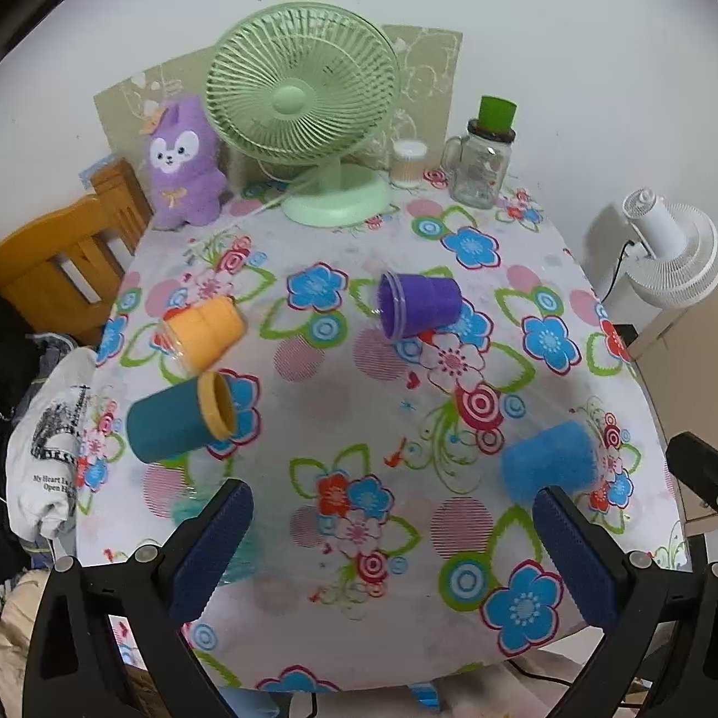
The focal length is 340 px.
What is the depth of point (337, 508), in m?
0.285
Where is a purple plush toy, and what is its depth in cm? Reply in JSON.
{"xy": [189, 183], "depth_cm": 37.8}
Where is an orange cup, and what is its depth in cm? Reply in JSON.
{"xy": [201, 332], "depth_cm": 29.5}
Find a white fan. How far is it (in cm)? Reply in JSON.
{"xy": [668, 275], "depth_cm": 53.1}
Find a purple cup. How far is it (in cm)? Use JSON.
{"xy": [413, 302], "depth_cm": 31.1}
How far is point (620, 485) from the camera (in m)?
0.301
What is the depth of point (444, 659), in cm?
22.5
